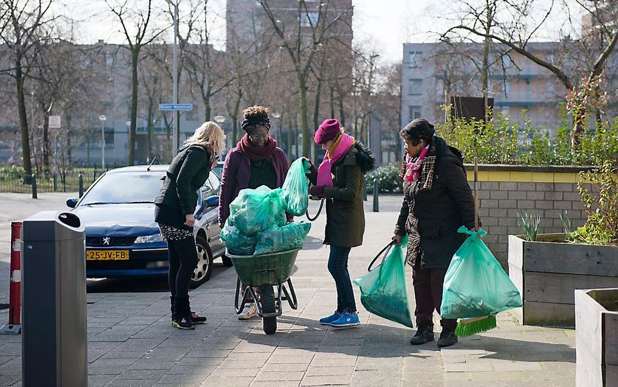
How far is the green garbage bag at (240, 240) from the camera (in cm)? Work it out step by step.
Edge pixels: (221, 230), (254, 252)
True size ≈ 31.6 cm
Size in pixels = √((254 − 221)² + (252 − 230)²) = 40 px
Focal length ≈ 800 px
Distance from the camera = focal length × true size / size in pixels = 800 × 31.6 / 40 = 632.0 cm
